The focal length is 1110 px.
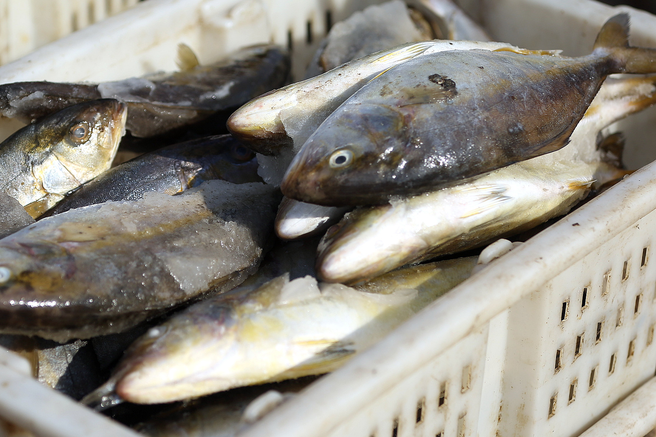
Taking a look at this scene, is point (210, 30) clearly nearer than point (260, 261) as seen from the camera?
No

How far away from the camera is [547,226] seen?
2249 millimetres

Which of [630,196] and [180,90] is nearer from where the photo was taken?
[630,196]

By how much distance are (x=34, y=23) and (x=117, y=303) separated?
152 centimetres

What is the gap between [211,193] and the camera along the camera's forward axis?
7.21 feet

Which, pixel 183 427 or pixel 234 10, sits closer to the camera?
pixel 183 427

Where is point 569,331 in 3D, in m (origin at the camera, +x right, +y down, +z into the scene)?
(0.44, 0.20, 2.07)

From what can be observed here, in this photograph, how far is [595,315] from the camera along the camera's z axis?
2.13m

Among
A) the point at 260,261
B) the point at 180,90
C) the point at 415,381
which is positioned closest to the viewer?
the point at 415,381

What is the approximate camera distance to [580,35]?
8.90 ft

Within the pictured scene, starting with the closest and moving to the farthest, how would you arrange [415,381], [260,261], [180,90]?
[415,381] < [260,261] < [180,90]

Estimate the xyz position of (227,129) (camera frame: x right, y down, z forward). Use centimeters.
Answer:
(-21, -19, 236)

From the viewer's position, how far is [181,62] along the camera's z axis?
8.71 ft

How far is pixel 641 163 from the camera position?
2.82 meters

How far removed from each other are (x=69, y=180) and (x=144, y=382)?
72cm

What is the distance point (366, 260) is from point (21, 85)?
0.86 m

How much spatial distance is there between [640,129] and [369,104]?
1.02 m

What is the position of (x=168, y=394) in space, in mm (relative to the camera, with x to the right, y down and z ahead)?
(-255, 281, 1776)

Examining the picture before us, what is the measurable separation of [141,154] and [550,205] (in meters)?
0.94

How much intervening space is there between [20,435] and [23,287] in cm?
23

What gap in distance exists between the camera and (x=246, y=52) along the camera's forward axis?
274 cm

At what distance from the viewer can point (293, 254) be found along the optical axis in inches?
84.1

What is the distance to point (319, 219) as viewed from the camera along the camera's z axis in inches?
80.6
